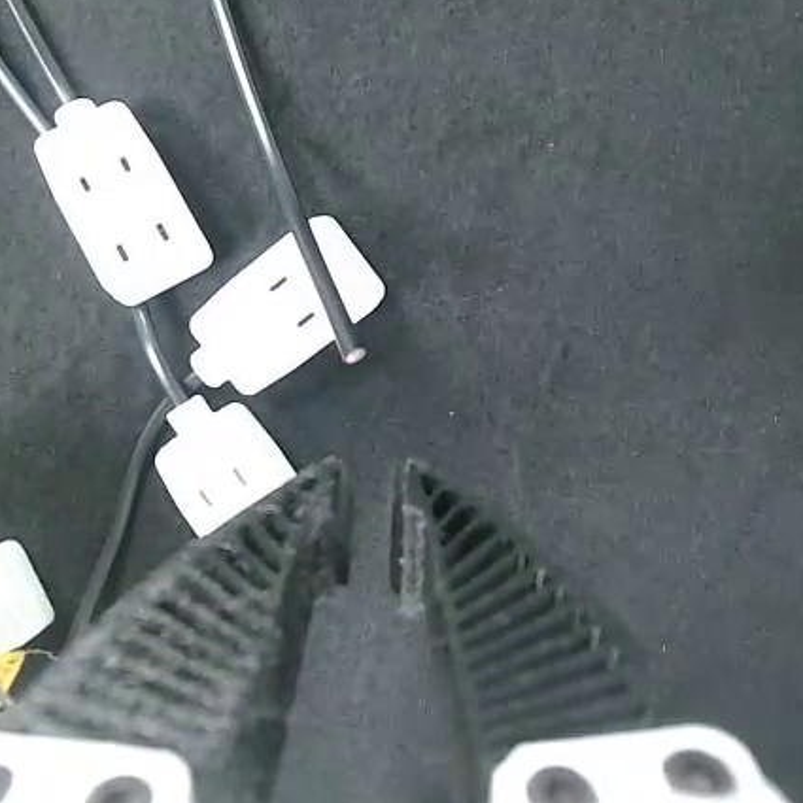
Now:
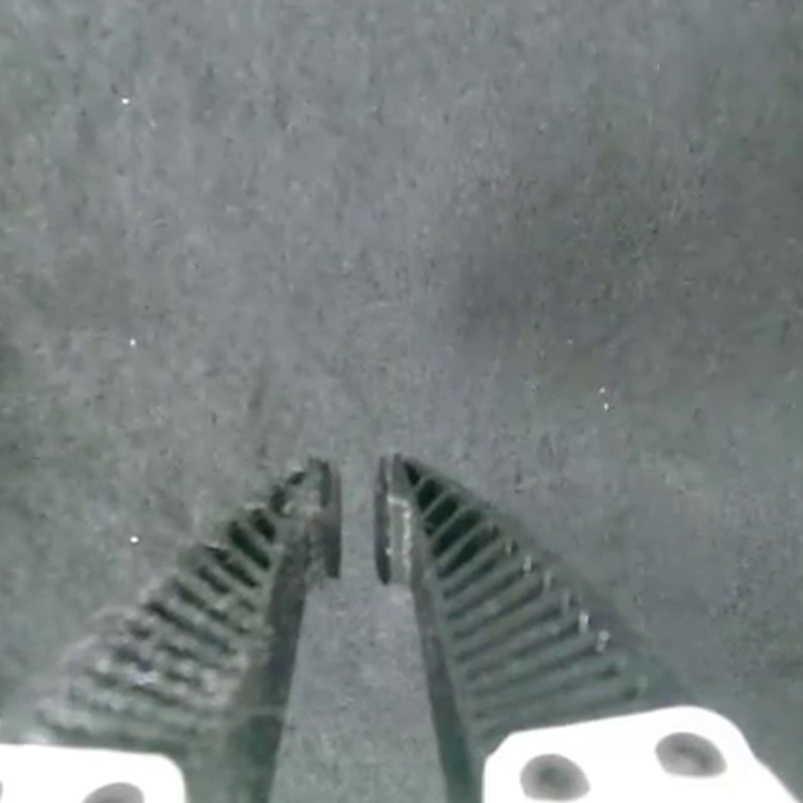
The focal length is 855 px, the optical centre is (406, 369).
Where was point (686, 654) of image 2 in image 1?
[779, 571]
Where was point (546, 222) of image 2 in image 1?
[774, 272]
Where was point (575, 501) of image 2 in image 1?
[738, 453]
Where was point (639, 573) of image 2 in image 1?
[765, 510]
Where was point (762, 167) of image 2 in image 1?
out of view
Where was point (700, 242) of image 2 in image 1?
out of view
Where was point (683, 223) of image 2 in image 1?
out of view
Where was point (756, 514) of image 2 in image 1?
out of view
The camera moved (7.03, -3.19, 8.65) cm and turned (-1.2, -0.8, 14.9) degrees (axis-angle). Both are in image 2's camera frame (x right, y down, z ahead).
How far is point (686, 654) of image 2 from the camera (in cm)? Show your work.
Same point in image 1: (779, 571)
Lens distortion: small
Corrected for the turn = (779, 571) rotated by (1.2, 0.8, -14.9) degrees = (829, 449)
Disparity in y = 449 − 654 = -205 px
Pixels from centre = 449 − 369 = 80 px
Depth = (focal length × move down − pixels from centre × move ahead) / disparity = (855 × (-3.19) − 80 × 8.65) / (-205) = (-2727.45 − 692) / (-205) = -3419.45 / (-205) = 16.7 cm
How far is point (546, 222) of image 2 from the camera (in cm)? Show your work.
Same point in image 1: (774, 272)
Lens distortion: small
Corrected for the turn = (774, 272) rotated by (1.2, 0.8, -14.9) degrees = (749, 159)
Disparity in x = 749 − 546 = 203 px
Pixels from centre = 749 − 406 = 343 px
Depth = (focal length × move right − pixels from centre × move ahead) / disparity = (855 × 7.03 − 343 × 8.65) / 203 = (6010.65 − 2966.95) / 203 = 3043.7 / 203 = 15.0 cm
